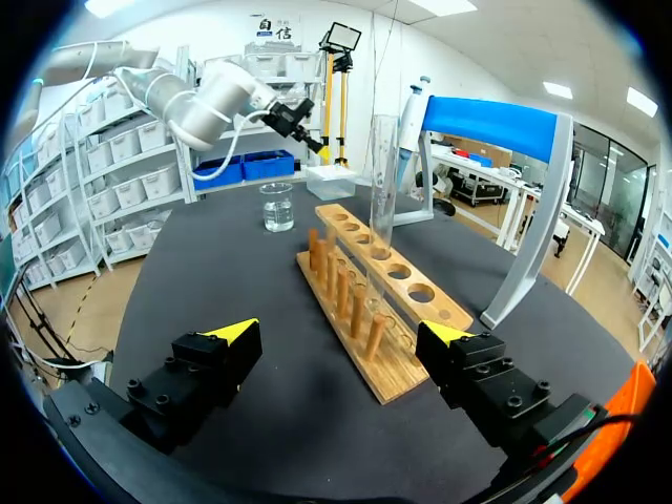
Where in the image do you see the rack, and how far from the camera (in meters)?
(395, 359), 0.183 meters

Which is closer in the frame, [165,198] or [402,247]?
[402,247]

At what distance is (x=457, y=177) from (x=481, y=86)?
220.6cm

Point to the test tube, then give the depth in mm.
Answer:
(383, 179), 165 mm

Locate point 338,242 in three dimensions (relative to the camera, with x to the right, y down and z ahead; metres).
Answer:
(-0.003, -0.006, 0.394)

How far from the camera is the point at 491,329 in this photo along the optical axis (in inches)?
8.47

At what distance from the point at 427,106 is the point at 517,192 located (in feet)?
5.09

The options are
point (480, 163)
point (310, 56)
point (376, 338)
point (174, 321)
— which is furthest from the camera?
point (480, 163)

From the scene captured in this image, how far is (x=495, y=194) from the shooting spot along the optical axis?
9.440 feet

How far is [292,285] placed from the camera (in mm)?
293

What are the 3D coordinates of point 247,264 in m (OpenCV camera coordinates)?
(-0.148, 0.030, 0.330)

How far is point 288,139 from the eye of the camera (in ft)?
6.91

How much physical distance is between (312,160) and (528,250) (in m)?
2.22

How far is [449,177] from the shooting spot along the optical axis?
2.96 metres

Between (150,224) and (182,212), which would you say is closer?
(182,212)

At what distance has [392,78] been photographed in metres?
2.15

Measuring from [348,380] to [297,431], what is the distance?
68 mm

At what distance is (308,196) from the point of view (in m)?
0.60

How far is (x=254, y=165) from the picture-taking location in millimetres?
1549
